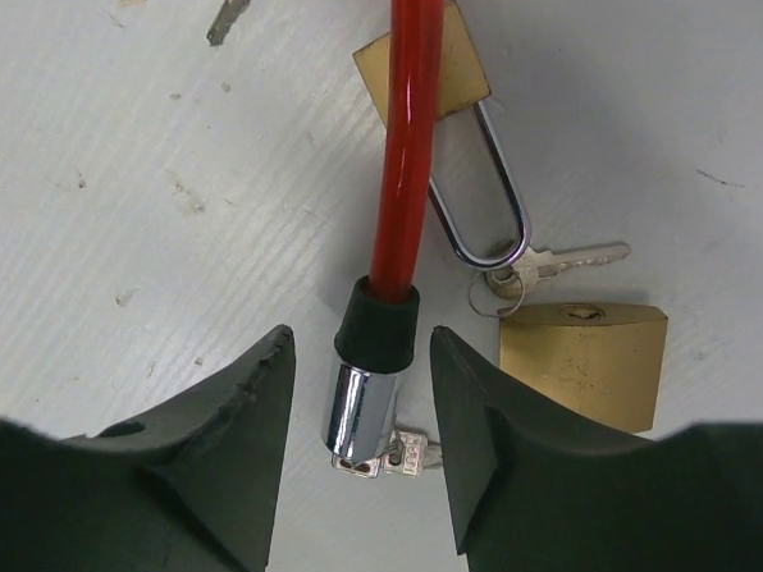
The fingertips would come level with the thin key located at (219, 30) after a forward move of 0.07 meters.
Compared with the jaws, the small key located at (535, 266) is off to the right.
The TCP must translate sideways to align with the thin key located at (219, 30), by 0.04 meters left.
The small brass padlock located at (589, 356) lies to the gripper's right.
